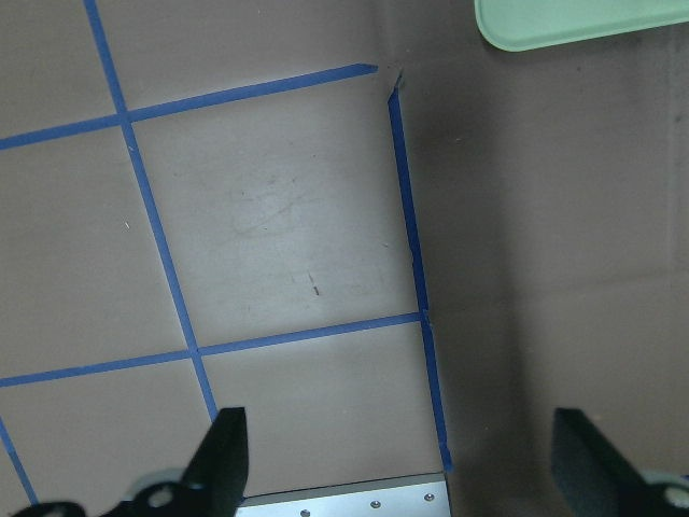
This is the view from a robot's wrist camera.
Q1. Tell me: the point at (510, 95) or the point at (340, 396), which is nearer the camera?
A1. The point at (510, 95).

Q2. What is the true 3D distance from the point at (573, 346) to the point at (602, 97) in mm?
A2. 244mm.

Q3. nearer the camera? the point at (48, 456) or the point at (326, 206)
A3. The point at (326, 206).

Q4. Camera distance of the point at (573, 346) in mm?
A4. 516mm.

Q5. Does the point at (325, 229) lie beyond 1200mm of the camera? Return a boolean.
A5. False

